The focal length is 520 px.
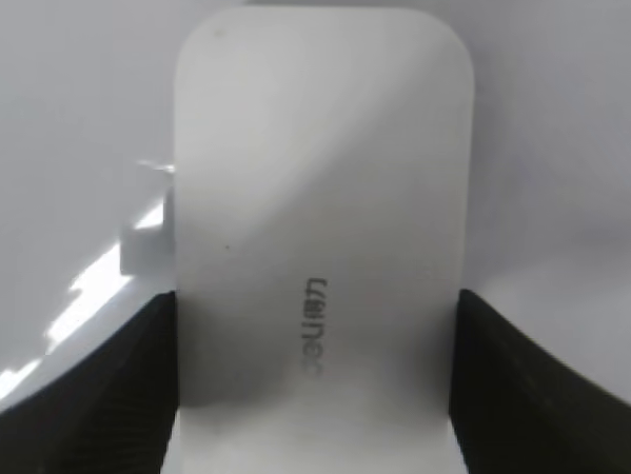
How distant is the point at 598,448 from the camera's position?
6.4 cm

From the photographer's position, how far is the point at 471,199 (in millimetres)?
161

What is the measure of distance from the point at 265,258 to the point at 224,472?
0.052 m

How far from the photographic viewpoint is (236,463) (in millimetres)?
123

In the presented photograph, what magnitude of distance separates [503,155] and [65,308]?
14.2 cm

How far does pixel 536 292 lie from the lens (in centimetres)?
17.0

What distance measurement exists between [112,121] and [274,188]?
0.066m

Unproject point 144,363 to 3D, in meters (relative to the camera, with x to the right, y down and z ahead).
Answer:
(-0.030, 0.022, 0.093)

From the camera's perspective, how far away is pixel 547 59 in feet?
0.499

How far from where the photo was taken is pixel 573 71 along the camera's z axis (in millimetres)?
153

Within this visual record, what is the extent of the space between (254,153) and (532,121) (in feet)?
0.306

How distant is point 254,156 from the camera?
0.110 metres

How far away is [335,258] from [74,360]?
10.2 cm

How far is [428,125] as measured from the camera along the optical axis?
107 mm

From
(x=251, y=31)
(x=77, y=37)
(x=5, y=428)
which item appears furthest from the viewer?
(x=77, y=37)

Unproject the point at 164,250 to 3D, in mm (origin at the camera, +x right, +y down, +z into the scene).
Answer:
(-46, 4, 158)

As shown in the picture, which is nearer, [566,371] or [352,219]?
[566,371]

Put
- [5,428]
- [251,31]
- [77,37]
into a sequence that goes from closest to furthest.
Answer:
[5,428], [251,31], [77,37]

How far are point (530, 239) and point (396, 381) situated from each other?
0.077 metres

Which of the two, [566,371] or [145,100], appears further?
[145,100]

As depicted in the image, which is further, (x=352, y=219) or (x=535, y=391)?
(x=352, y=219)

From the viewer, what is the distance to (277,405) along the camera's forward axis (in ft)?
0.392

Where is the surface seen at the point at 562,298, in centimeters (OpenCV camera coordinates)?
(8.1, 2.0, 17.1)
